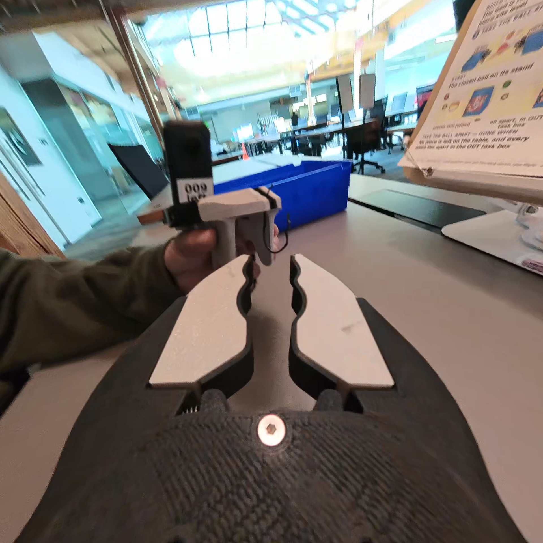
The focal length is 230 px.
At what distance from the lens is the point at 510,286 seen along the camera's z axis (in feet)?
0.79

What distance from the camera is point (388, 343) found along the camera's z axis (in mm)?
75

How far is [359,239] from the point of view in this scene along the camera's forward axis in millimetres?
394

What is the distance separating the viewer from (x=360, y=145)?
322.9 cm

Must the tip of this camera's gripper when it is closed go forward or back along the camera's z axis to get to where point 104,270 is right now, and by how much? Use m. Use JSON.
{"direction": "forward", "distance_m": 0.119}

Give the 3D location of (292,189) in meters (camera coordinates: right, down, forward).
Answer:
(0.040, -0.158, 0.441)

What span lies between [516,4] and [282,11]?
6.96 meters

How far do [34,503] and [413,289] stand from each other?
1.230 ft

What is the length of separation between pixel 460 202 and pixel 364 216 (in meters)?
0.18

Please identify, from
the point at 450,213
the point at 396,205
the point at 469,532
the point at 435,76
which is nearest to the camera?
the point at 469,532

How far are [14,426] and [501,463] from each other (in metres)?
0.38

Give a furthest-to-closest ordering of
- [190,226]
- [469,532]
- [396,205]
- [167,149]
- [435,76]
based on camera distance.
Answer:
[435,76]
[396,205]
[167,149]
[190,226]
[469,532]

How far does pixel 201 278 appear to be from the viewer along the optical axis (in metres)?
0.24

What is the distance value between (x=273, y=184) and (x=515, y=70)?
1.020ft

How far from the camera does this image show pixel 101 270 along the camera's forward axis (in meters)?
0.26

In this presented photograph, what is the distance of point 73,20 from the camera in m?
3.45

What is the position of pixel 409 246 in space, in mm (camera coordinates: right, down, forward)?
(208, -38, 345)

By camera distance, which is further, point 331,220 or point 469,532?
point 331,220

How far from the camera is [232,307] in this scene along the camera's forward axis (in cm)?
8.8

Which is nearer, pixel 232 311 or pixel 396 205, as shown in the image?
pixel 232 311

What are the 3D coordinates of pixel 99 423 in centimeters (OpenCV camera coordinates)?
(-4.1, 3.6, 5.4)

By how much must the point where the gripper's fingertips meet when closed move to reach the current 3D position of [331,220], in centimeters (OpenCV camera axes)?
(13.0, -10.2, 34.8)

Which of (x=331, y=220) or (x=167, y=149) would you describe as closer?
(x=167, y=149)

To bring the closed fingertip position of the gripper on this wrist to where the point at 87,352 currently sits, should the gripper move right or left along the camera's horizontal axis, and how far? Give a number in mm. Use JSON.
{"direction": "left", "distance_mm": 223}

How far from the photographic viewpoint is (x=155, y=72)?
4993mm

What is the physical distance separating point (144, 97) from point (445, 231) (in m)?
5.50

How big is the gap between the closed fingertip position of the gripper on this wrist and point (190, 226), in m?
0.09
